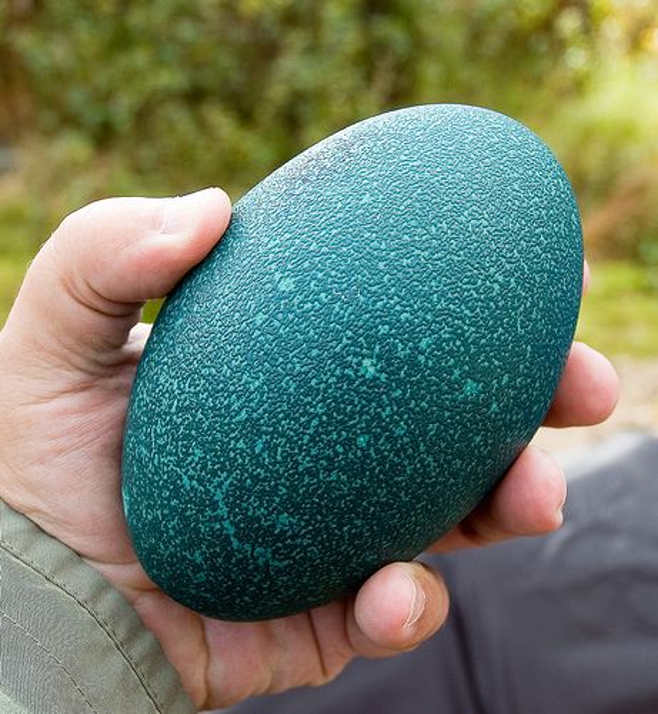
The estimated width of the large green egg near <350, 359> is 3.1 inches.
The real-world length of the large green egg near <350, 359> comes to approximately 5.0 inches.
